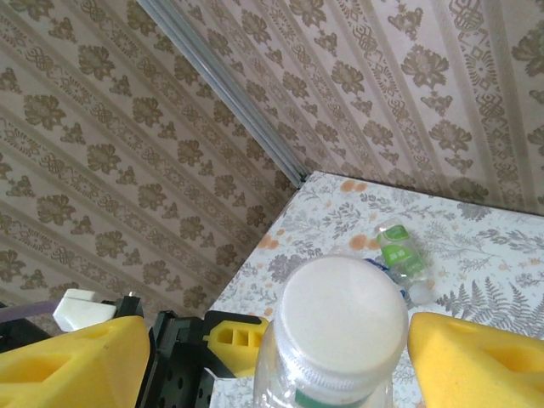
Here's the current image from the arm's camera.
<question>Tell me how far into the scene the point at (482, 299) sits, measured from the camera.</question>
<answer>I'd estimate 507 mm.</answer>
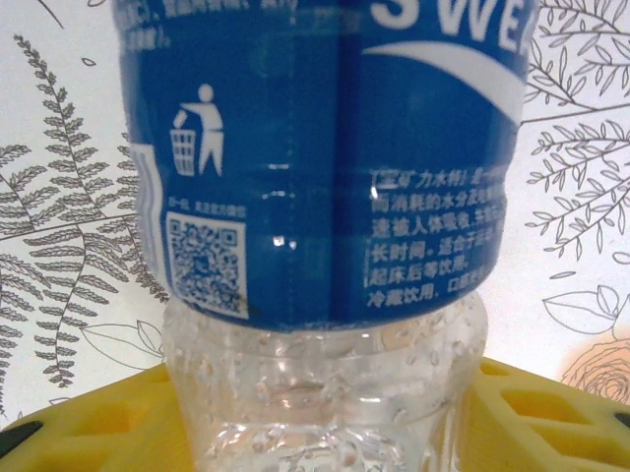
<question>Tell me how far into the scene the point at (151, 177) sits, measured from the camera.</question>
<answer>I'd estimate 63 mm.</answer>
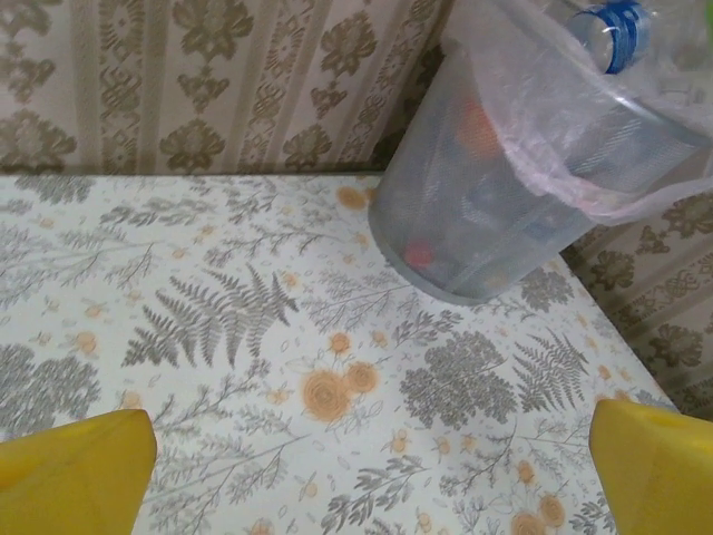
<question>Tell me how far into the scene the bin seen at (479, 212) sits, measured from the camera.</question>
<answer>I'd estimate 411 mm.</answer>
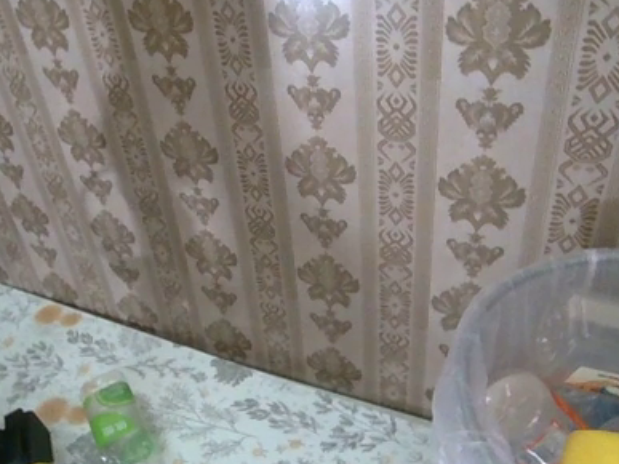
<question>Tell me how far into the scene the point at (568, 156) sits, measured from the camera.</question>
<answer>I'd estimate 485 mm.</answer>
